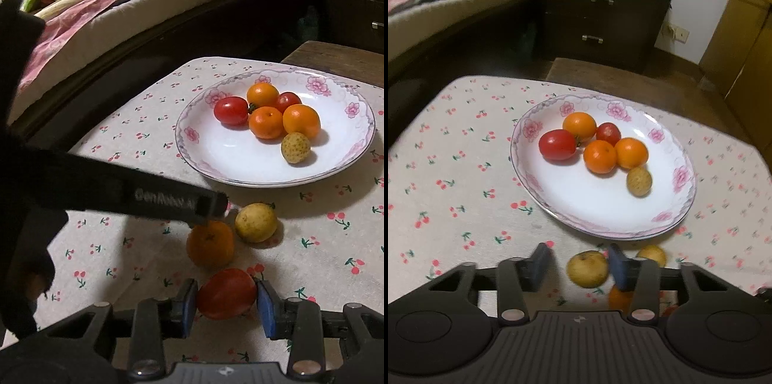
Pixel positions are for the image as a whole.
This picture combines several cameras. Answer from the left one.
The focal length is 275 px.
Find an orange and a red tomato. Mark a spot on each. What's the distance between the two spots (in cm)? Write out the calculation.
Orange: pixel (211, 243), depth ≈ 18.2 cm
Red tomato: pixel (226, 293), depth ≈ 13.5 cm
Difference in the image plane ≈ 2.4 cm
Depth difference = 18.2 - 13.5 = 4.7 cm
Total distance = √(difference in the image plane² + depth difference²) = √(2.4² + 4.7²) = 5.3 cm
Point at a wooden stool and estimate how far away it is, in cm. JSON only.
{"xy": [370, 67], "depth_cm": 33.9}
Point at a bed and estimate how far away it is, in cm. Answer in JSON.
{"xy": [106, 8], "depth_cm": 30.7}
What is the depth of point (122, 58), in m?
0.370
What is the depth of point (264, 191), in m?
0.228
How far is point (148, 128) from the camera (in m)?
0.320
